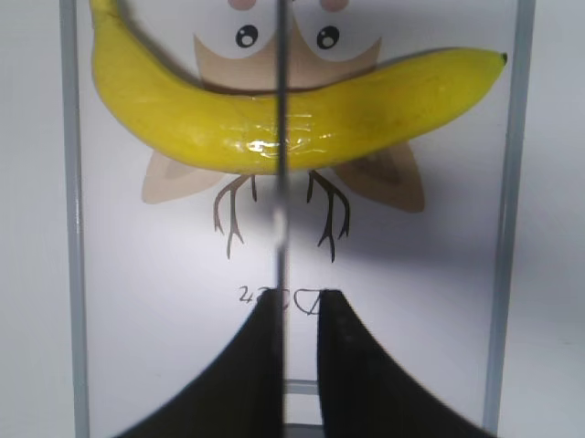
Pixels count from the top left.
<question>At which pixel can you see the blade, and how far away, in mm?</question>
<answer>(281, 183), 225 mm</answer>
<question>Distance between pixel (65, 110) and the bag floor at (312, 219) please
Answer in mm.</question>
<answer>no bag floor in this image</answer>
